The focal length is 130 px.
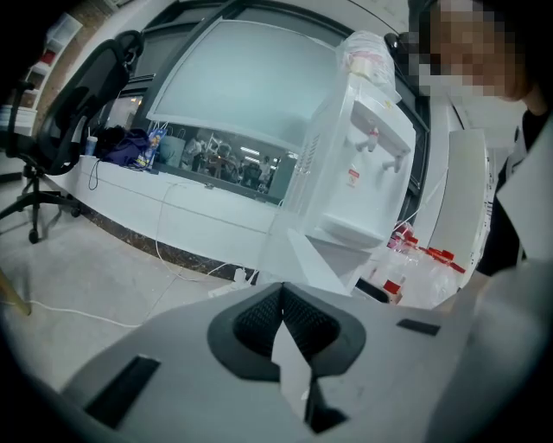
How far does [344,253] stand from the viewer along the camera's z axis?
0.36 metres

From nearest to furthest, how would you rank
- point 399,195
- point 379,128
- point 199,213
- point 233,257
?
point 379,128, point 399,195, point 199,213, point 233,257

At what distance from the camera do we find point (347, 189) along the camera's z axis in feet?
0.98

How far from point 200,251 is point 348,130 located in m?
0.69

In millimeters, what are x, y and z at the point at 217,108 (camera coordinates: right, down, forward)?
(-428, -767, 676)

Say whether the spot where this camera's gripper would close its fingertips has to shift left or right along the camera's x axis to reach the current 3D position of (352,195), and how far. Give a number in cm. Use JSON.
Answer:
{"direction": "right", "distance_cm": 17.7}

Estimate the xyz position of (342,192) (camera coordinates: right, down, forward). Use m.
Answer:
(0.155, -0.069, 0.300)

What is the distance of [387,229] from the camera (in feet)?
1.10

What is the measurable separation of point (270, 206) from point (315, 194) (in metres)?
0.50

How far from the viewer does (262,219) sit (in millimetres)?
546

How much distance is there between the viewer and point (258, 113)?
2.392 feet

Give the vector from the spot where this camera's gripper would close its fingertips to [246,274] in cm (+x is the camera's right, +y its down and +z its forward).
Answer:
(-16.4, 20.2, 46.7)

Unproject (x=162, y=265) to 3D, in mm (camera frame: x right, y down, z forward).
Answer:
(-550, 209, 468)

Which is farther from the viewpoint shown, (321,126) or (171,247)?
(171,247)

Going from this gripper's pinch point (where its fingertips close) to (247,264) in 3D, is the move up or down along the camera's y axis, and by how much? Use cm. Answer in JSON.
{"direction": "down", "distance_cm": 14.7}

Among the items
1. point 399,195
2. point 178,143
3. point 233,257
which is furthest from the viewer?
point 178,143

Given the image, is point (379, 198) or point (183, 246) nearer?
point (379, 198)

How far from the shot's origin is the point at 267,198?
0.84m

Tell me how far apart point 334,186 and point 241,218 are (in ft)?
1.26

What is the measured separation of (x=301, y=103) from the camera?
2.430ft

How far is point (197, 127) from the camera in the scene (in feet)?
2.36

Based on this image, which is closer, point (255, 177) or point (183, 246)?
point (183, 246)

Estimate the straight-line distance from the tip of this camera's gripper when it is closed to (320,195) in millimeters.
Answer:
199

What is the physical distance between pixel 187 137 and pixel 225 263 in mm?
932

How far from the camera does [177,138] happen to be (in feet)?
2.46

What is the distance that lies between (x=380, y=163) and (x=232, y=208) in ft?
1.78

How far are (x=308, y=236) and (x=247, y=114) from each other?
35.85 inches
